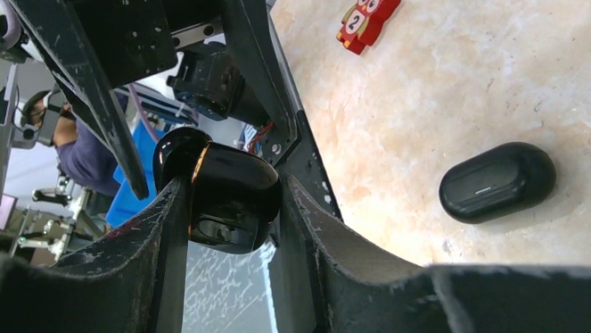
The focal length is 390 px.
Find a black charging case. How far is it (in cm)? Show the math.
Location: (501, 182)
Opposite edges: (486, 152), (507, 213)
Span in pixels = √((507 − 486)² + (213 − 152)²) = 65 px
Physical span ≈ 3.7 cm
Distance = focal length × physical span / span in pixels = 390 × 3.7 / 65 = 22.2 cm
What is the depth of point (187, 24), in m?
0.204
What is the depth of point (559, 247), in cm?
20.3
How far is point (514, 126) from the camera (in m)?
0.245
